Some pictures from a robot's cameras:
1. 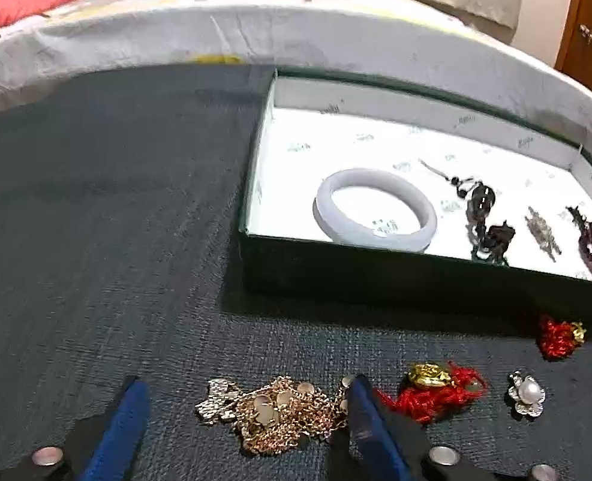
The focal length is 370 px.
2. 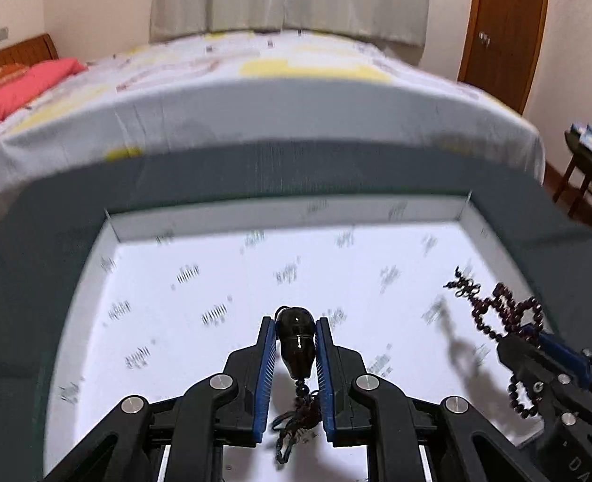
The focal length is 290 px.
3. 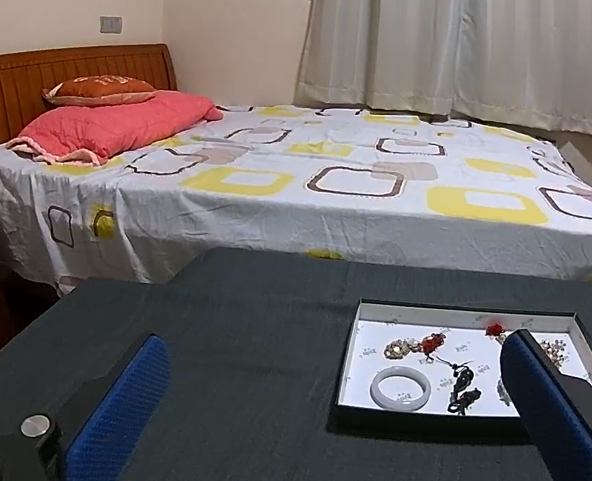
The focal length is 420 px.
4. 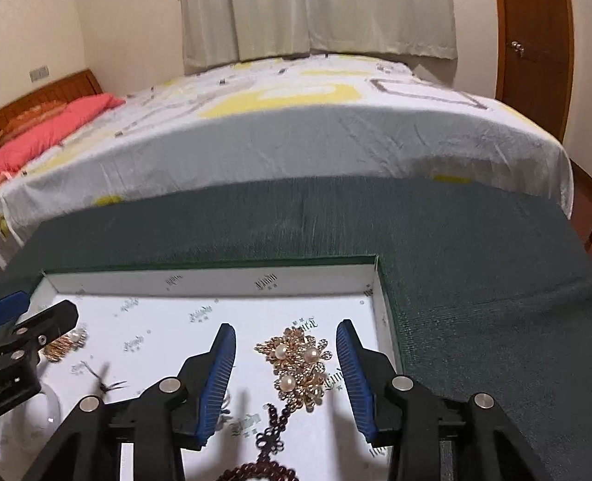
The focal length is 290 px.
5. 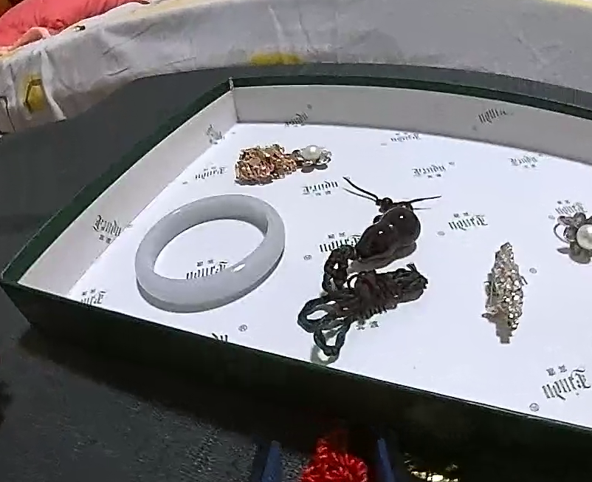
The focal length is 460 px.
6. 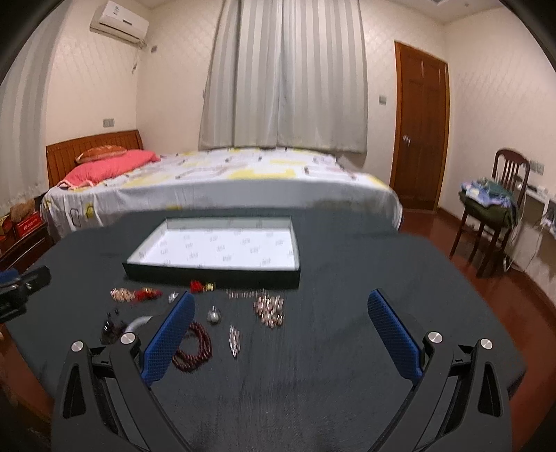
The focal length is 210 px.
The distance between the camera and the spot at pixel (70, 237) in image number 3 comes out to 102 centimetres.
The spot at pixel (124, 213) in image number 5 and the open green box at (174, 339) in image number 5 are 13 centimetres apart.
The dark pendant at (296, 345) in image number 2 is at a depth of 11 centimetres.
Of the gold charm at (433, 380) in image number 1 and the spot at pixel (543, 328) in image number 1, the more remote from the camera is the spot at pixel (543, 328) in image number 1.
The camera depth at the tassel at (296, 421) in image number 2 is 12 centimetres.
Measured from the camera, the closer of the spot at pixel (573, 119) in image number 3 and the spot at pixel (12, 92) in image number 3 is the spot at pixel (12, 92) in image number 3.
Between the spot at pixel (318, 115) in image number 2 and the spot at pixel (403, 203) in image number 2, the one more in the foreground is the spot at pixel (403, 203) in image number 2.
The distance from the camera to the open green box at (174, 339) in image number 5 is 12 centimetres.
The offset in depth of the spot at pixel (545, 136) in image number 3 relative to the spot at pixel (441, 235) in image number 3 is 108 centimetres.
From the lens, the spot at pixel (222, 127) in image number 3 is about 167 centimetres away.
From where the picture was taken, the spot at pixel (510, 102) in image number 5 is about 24 centimetres away.
